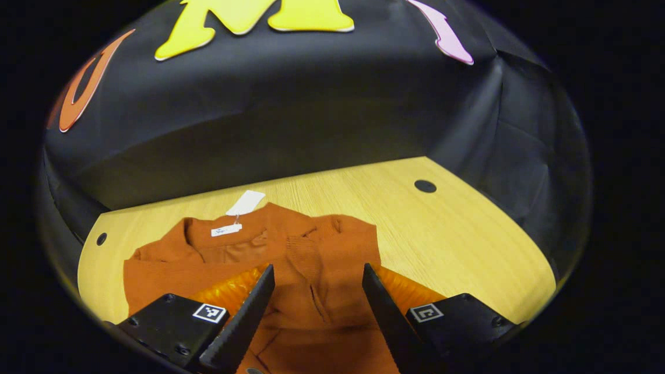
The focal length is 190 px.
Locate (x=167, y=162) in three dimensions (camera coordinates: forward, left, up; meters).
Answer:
(0.262, 0.328, 0.060)

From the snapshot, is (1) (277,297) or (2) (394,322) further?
(1) (277,297)

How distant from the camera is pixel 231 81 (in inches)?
8.95

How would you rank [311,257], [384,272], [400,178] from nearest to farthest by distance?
1. [384,272]
2. [311,257]
3. [400,178]

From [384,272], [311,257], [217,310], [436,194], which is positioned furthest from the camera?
[436,194]

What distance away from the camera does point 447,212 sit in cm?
30.2

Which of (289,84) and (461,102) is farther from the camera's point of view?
(461,102)

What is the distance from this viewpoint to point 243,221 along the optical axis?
27.6cm

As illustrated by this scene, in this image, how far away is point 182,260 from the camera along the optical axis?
0.19 metres

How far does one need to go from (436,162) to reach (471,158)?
0.609 ft

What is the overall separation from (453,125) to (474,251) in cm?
41.7

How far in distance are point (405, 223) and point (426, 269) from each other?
0.318 ft

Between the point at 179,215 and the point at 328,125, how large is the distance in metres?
0.38

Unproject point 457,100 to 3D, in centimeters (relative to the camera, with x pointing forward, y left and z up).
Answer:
(39.0, -36.0, 28.3)

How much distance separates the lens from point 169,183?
292 millimetres

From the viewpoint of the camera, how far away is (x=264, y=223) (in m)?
0.27

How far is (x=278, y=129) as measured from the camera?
316 mm

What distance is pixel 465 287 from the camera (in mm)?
165

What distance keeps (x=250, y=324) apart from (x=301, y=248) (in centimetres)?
14.9

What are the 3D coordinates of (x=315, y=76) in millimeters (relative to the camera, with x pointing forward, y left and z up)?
(263, 26, 214)

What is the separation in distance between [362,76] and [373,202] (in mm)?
271

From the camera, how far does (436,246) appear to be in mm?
237

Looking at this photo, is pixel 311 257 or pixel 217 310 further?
pixel 311 257
